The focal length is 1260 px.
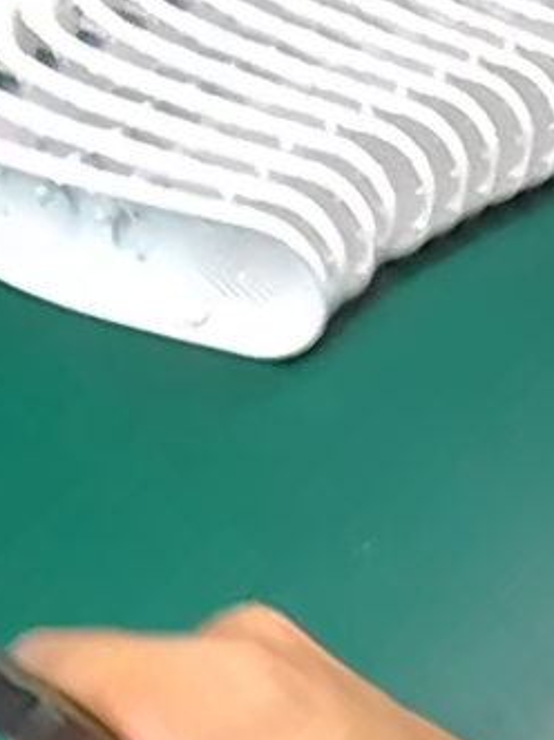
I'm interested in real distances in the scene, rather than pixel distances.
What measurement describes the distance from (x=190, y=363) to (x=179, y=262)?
3.6 cm

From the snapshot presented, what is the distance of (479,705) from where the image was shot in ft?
1.152

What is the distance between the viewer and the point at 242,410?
41.6cm

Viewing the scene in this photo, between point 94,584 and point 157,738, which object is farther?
point 94,584

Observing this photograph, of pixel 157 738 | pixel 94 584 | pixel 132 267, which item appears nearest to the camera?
pixel 157 738

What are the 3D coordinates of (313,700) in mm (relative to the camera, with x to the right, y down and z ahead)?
(7, 60, 226)

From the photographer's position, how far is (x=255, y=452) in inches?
16.10

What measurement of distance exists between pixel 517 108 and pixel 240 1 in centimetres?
11.9

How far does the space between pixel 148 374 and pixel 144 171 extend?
6.7cm

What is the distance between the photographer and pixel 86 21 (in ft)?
1.597

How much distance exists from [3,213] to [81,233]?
31 mm

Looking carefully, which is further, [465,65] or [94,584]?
[465,65]

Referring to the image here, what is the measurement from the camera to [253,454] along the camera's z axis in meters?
0.409

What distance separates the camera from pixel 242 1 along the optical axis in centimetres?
49.9

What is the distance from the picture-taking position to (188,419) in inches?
16.35

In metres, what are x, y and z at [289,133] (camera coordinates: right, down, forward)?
(0.005, -0.081, 0.436)

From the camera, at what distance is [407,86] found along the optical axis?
0.452 metres

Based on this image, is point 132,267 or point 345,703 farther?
point 132,267

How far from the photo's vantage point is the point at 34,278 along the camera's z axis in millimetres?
453

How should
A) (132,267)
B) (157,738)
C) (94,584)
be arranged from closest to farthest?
(157,738) → (94,584) → (132,267)

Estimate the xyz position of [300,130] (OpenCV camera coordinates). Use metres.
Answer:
(0.009, -0.082, 0.436)

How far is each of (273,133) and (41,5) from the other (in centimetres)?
12.3

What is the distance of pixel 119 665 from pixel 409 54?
30.3cm
